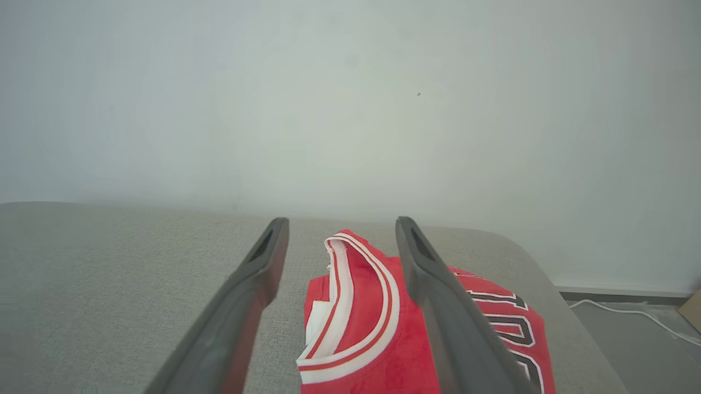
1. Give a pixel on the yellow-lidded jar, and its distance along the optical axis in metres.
This photo doesn't show any yellow-lidded jar.
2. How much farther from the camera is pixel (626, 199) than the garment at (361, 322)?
0.354 meters
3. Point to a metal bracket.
I can't answer that: there isn't a metal bracket in the photo.
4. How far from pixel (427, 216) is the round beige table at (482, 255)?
This photo doesn't show any round beige table.
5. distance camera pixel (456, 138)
0.536 meters
